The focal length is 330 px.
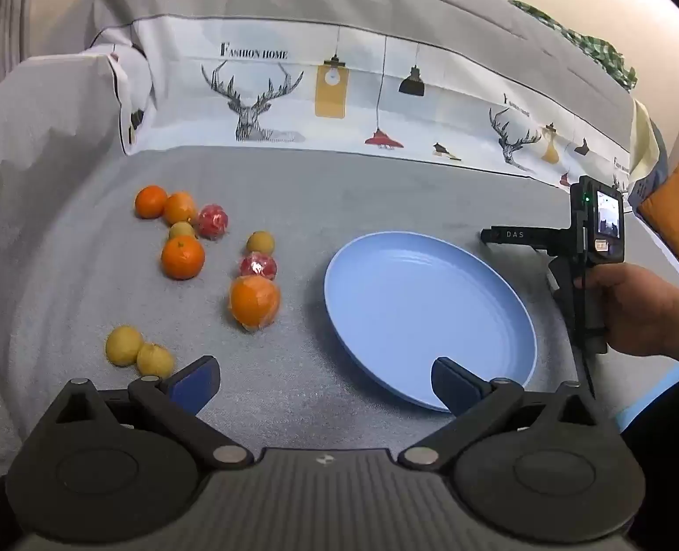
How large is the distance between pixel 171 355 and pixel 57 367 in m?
0.099

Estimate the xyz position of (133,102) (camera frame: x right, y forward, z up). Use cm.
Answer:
(-32.8, 39.3, 28.2)

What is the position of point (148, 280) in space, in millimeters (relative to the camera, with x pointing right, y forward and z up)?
(-165, 248, -4)

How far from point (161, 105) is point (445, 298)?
0.557 metres

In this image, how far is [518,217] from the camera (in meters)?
0.499

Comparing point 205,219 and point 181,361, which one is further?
point 205,219

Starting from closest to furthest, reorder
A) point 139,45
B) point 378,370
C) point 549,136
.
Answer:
point 378,370
point 139,45
point 549,136

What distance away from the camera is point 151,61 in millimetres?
411

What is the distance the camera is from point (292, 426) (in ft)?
0.622

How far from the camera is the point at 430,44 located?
21.06 inches

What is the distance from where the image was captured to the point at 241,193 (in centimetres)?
37.6

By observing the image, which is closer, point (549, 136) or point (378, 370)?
point (378, 370)

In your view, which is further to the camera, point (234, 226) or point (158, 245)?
point (234, 226)

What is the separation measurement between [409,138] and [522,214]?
0.904 ft

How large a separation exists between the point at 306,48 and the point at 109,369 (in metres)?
0.604

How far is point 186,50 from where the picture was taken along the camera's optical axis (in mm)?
427

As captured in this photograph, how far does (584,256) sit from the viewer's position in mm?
269

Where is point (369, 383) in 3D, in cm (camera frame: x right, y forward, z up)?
(2.2, 22.5, -7.7)

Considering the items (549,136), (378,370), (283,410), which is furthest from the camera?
(549,136)

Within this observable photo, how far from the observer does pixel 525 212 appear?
1.720ft

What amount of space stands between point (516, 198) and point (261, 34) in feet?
1.900

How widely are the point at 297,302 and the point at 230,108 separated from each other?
445 mm

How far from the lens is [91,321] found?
202 millimetres
